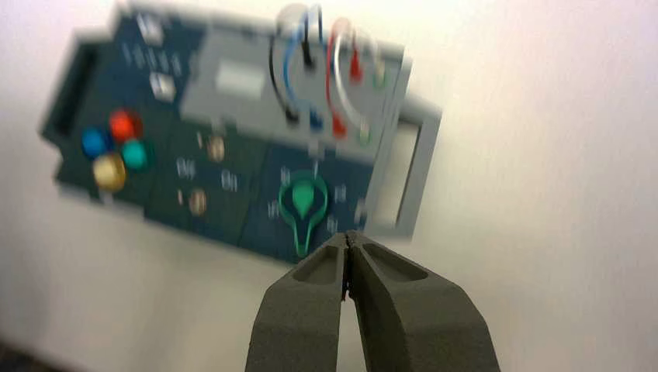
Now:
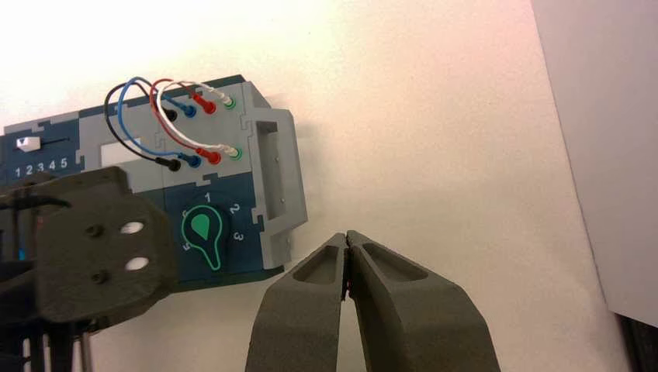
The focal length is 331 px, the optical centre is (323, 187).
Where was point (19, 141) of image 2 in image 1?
[142, 20]
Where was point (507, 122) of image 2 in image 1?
[652, 229]
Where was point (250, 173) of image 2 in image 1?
[371, 164]
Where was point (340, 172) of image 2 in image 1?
[445, 199]
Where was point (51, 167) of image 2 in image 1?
[163, 61]
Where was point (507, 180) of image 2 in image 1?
[623, 290]
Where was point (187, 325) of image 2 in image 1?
[220, 281]
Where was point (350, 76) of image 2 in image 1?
[498, 104]
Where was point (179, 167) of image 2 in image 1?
[297, 124]
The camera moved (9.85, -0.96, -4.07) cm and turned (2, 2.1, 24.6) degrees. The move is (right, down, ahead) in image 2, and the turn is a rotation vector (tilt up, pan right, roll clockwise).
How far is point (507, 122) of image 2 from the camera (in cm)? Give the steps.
In image 1: (652, 229)
Lens distortion: small
Without the rotation = (652, 229) rotated by (-2, -2.1, -24.6) degrees = (619, 105)
Disparity in x = 619 − 507 = 112 px
Pixels from centre = 619 − 323 = 296 px
Depth = (focal length × move right − pixels from centre × move ahead) ÷ disparity = (331 × 9.85 − 296 × (-4.07)) ÷ 112 = (3260.35 − (-1204.72)) ÷ 112 = 4465.07 ÷ 112 = 39.9 cm
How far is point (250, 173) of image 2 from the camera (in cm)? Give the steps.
In image 1: (371, 164)
Lens distortion: small
Without the rotation = (371, 164) rotated by (-2, -2.1, -24.6) degrees = (348, 160)
Disparity in x = 348 − 250 = 98 px
Pixels from centre = 348 − 323 = 25 px
Depth = (focal length × move right − pixels from centre × move ahead) ÷ disparity = (331 × 9.85 − 25 × (-4.07)) ÷ 98 = (3260.35 − (-101.75)) ÷ 98 = 3362.1 ÷ 98 = 34.3 cm
